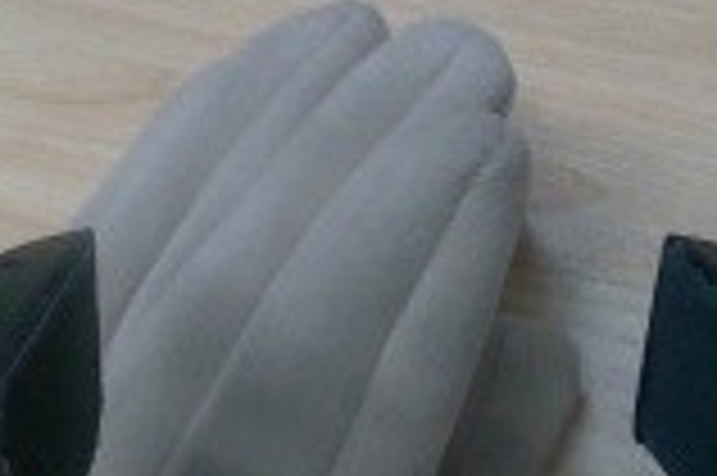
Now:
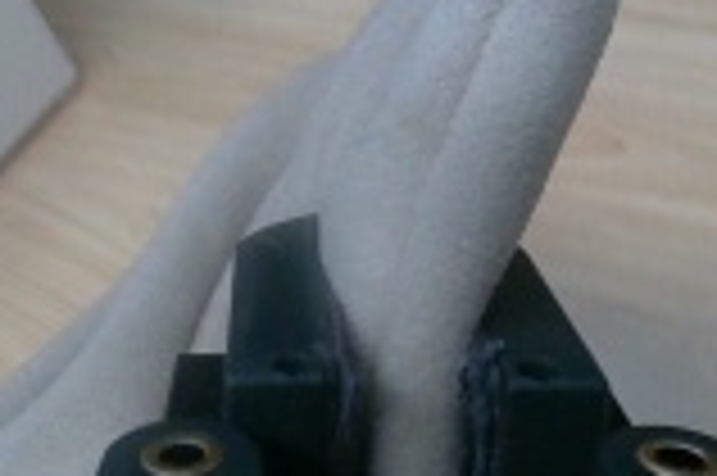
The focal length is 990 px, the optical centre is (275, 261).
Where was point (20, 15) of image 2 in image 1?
out of view
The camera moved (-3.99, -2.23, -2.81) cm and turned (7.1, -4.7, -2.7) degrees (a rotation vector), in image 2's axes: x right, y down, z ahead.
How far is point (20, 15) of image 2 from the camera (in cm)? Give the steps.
In image 1: out of view, so can't triangulate
Depth ≈ 33.2 cm
